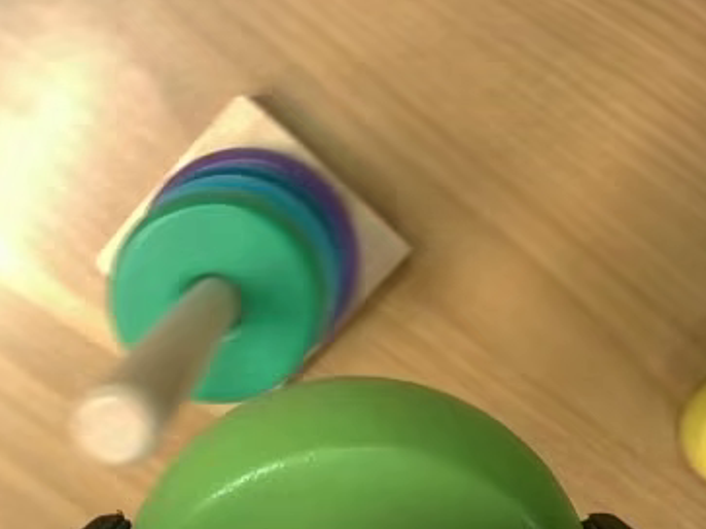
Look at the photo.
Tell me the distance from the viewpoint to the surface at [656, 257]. Close to 11.9 inches.
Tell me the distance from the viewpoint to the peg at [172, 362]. Close to 6.0 inches.
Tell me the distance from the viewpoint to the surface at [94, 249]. Close to 11.7 inches.
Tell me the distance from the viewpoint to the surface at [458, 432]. Close to 3.1 inches.
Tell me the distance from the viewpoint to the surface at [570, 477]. Close to 12.5 inches.
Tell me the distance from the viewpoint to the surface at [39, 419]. Close to 12.1 inches.
